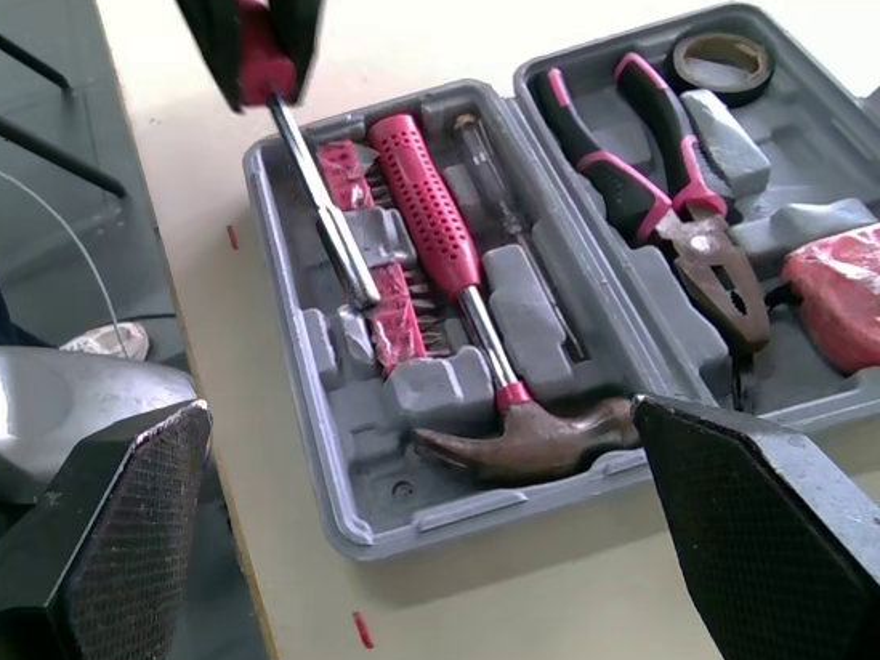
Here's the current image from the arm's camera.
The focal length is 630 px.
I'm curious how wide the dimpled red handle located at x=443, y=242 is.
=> 22 millimetres
